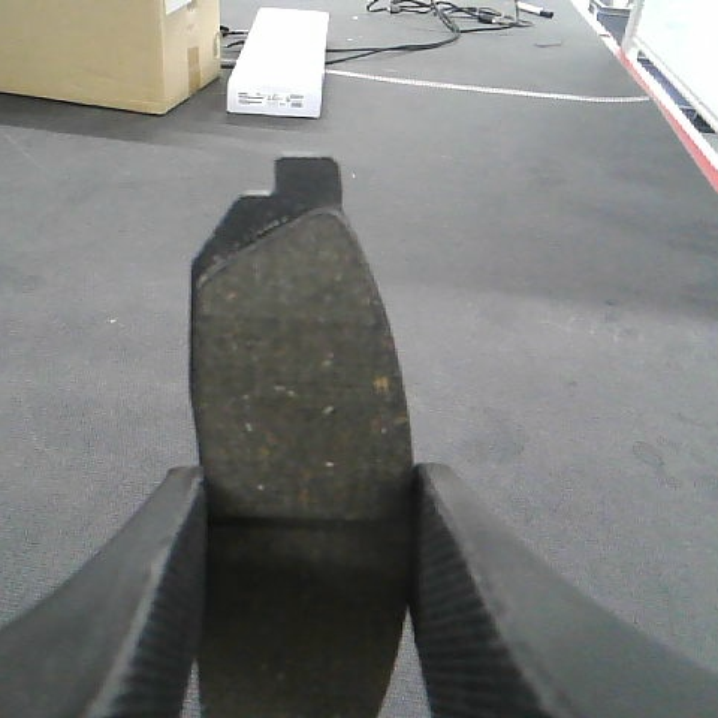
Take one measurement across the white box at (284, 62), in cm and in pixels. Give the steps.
True size ≈ 13.4 cm
Opposite edges: (239, 59), (324, 66)
Apparent size = √((324 - 239)² + (66 - 59)²) = 85 px
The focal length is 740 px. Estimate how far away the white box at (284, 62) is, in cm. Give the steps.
Distance = focal length × true size / apparent size = 740 × 13.4 / 85 = 116.7 cm
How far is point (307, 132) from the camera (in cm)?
103.6
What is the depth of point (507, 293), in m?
0.684
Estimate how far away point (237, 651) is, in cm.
13.2
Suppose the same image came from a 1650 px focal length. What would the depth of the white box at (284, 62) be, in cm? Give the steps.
Distance = focal length × true size / apparent size = 1650 × 13.4 / 85 = 260.1 cm
